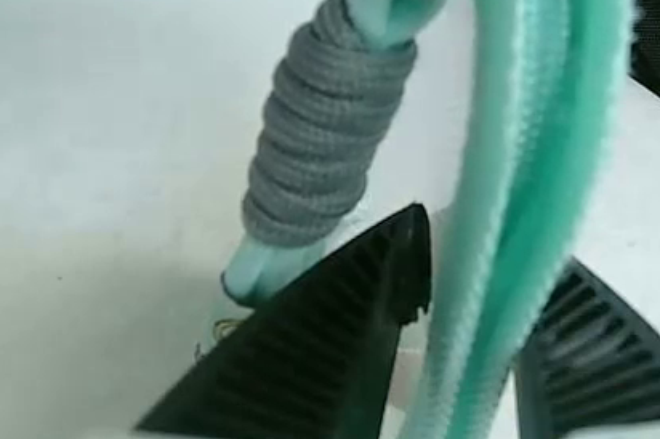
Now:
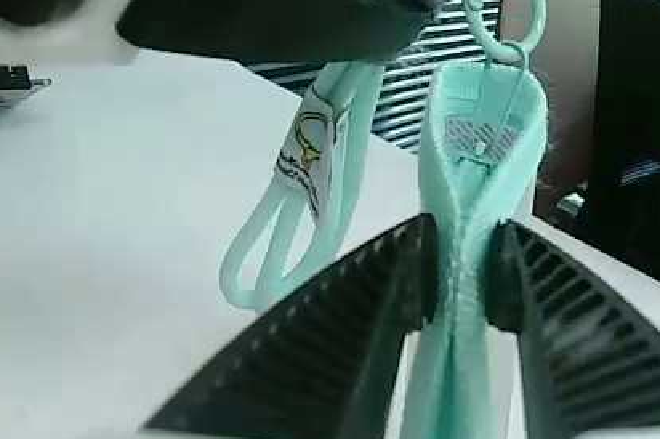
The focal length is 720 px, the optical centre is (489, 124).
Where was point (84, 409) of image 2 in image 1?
[13, 35]
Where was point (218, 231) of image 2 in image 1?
out of view
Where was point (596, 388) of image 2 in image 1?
on the gripper
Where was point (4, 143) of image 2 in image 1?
out of view
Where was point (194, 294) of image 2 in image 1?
out of view
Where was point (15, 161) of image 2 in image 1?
out of view
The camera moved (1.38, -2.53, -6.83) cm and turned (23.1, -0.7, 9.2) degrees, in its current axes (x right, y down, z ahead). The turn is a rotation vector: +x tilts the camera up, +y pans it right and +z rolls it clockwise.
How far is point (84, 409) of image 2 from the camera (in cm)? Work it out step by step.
Same point in image 1: (13, 35)
Lens distortion: small
Without the rotation = (13, 35) rotated by (-23.1, 0.7, -9.2) degrees = (16, 412)
Shift in x = 16 − 84 = -68 px
Pixels from centre = 16 − 489 = -473 px
Depth = (focal length × move right − pixels from centre × move ahead) ÷ shift = (720 × 1.38 − (-473) × (-6.83)) ÷ (-68) = (993.6 − 3230.59) ÷ (-68) = -2236.99 ÷ (-68) = 32.9 cm
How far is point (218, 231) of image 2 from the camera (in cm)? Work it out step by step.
Same point in image 1: out of view, so can't triangulate
Depth by eye ≈ 48.2 cm
